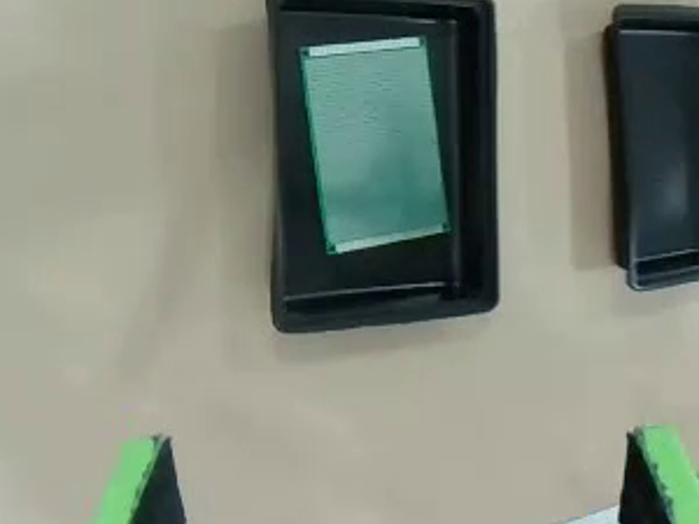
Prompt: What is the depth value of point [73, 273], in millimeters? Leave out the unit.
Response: 437

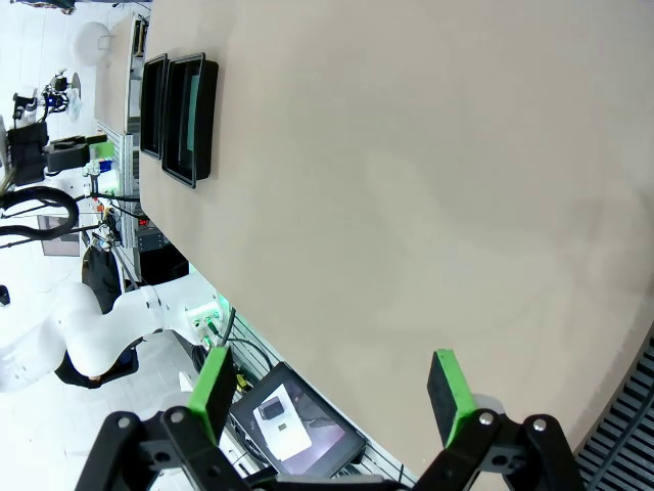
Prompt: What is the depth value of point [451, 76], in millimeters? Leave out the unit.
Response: 218

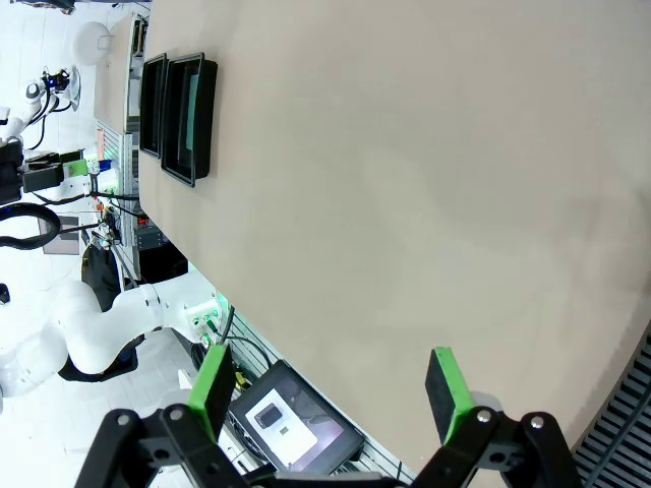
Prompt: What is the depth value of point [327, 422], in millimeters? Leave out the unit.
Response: 596

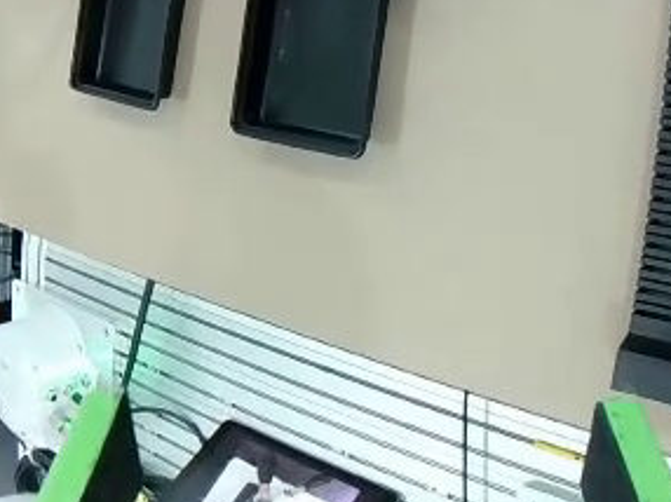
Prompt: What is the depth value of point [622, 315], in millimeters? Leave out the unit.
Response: 582

